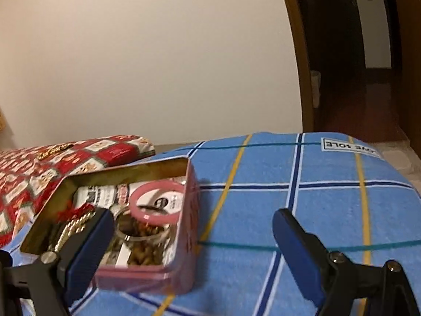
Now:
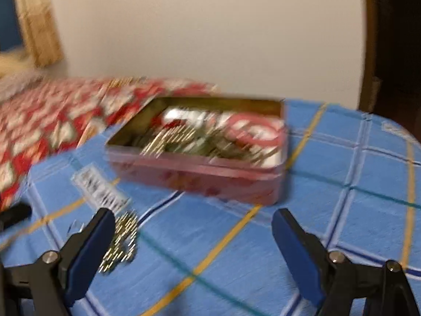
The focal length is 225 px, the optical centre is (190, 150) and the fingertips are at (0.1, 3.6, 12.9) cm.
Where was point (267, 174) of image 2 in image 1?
[163, 273]
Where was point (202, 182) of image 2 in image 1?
[106, 282]
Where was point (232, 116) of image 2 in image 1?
[137, 190]
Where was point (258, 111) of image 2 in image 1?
[167, 174]
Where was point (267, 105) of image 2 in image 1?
[174, 166]
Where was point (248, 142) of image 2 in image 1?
[154, 222]
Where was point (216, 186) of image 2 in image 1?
[121, 284]
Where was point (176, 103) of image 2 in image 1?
[85, 182]
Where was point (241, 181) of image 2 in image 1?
[141, 280]
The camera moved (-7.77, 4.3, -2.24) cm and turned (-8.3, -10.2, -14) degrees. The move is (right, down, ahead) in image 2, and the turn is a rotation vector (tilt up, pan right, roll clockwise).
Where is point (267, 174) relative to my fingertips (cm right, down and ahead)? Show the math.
In image 1: (163, 273)
Lens distortion: too large to triangulate
Depth by eye: about 18.3 cm
Right of the camera: about 6.5 cm
Down from the camera: about 2.1 cm
From the fingertips = (right, down, depth) - fingertips = (6.5, 2.1, 18.3) - (0.1, 3.6, 12.9) = (6.4, -1.5, 5.4) cm
If I closed now, would that point be between the fingertips? no
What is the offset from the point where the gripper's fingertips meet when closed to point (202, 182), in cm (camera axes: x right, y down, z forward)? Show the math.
In image 1: (106, 282)
Lens distortion: too large to triangulate
Depth by eye: about 21.4 cm
Right of the camera = (x - centre x) * depth / focal length = (202 - 190) * 21.4 / 225 = 1.1 cm
Down from the camera = (y - centre y) * depth / focal length = (182 - 150) * 21.4 / 225 = 3.0 cm
From the fingertips = (right, down, depth) - fingertips = (1.1, 3.0, 21.4) - (0.1, 3.6, 12.9) = (1.0, -0.6, 8.5) cm
If I closed now, would that point be between the fingertips? no
